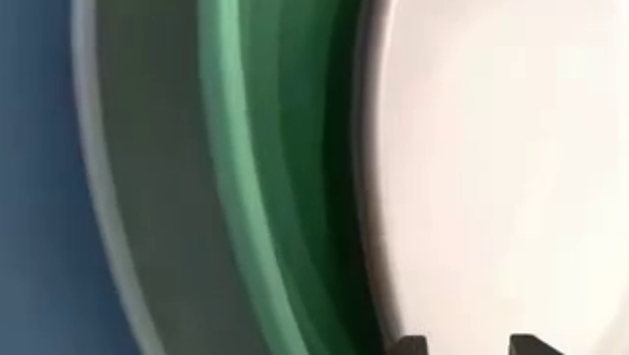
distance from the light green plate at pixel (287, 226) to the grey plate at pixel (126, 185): 1.1 inches
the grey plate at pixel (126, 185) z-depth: 4.2 inches
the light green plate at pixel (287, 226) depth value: 4.5 inches
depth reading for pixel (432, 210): 6.1 inches
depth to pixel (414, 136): 6.0 inches
